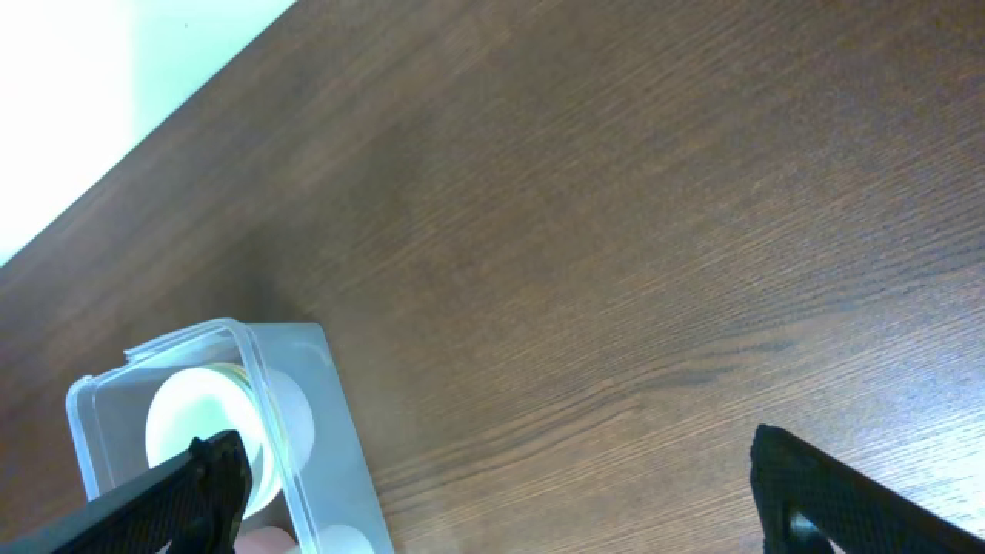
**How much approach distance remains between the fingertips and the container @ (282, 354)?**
0.227 m.

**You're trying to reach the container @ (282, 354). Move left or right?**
Left.

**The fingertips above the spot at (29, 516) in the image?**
Yes.

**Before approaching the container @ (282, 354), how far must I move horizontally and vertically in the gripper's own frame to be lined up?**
Left by 0.149 m, down by 0.128 m.

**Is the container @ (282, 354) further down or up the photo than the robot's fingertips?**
Up.

